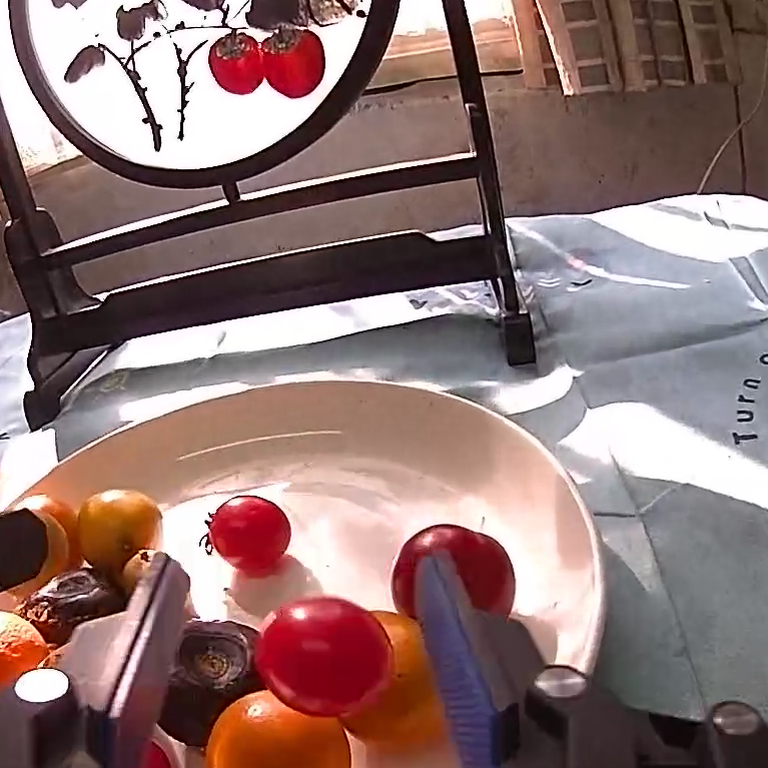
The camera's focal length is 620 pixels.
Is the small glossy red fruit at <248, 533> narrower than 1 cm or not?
Nope.
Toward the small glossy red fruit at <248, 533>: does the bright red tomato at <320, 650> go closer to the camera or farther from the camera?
Farther.
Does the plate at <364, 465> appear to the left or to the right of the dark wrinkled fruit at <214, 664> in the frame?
Right.
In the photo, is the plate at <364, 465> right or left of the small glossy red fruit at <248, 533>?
Right.
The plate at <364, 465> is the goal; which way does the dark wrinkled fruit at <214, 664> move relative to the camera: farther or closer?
Farther.
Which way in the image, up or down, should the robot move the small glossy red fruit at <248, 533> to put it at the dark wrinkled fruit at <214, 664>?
Down.
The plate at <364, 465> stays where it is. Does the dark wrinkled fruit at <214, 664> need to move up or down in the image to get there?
Up.
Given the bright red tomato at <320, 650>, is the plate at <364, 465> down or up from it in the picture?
Up.
